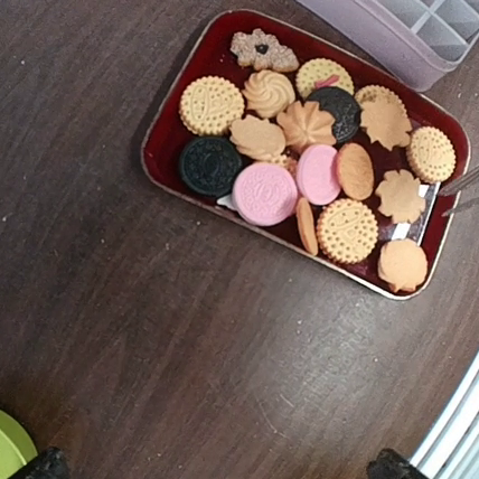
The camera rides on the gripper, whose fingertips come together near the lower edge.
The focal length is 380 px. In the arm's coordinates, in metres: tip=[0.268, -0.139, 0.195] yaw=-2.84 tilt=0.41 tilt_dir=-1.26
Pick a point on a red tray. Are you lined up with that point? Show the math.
Red tray: at (212, 58)
Spot straight below the gripper: (221, 347)
Gap right in the image ~ -0.007 m
Gap up in the image ~ 0.226 m
Image right, in the arm's axes = (cos(yaw), sin(yaw)) = (cos(-2.84), sin(-2.84)) = (-0.955, -0.297)
Image up, in the arm's axes = (-sin(yaw), cos(yaw)) = (0.297, -0.955)
Move = gap right * image right + gap up * image up = -0.007 * (-0.955, -0.297) + 0.226 * (0.297, -0.955) = (0.074, -0.214) m
New position = tip + move = (0.268, -0.139) + (0.074, -0.214) = (0.342, -0.353) m
Distance to move = sqrt(0.074**2 + (-0.214)**2) = 0.226 m
Lined up (within 0.02 m)? 0.226 >= 0.02, so no
